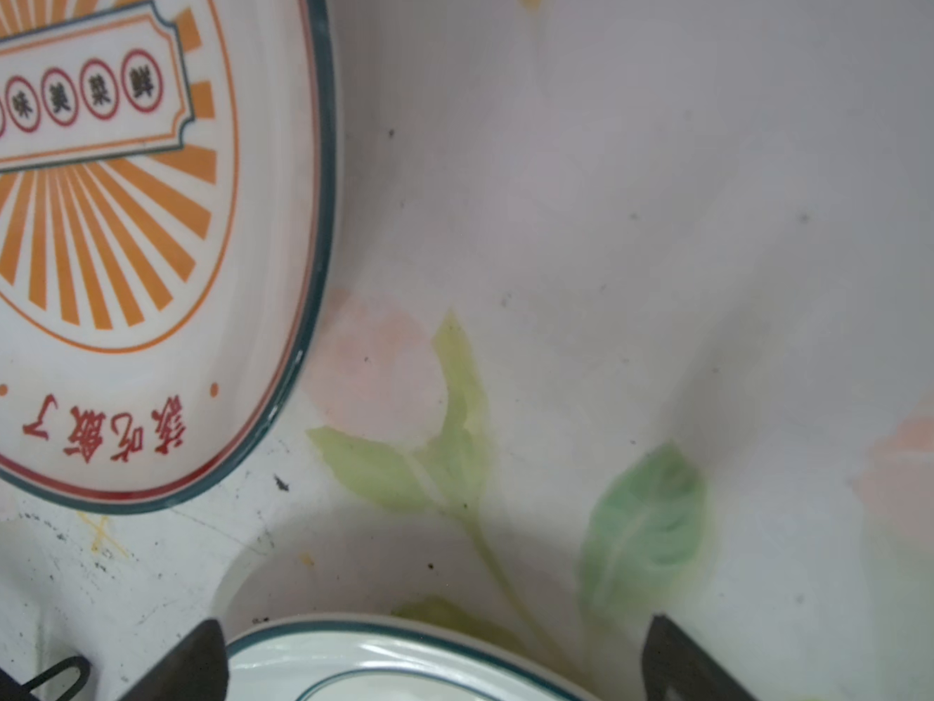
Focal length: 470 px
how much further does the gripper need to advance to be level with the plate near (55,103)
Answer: 8.2 cm
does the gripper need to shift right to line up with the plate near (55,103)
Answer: no
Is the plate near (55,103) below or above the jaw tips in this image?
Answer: above
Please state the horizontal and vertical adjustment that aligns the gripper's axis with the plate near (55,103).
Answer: left by 9.8 cm, then up by 9.2 cm
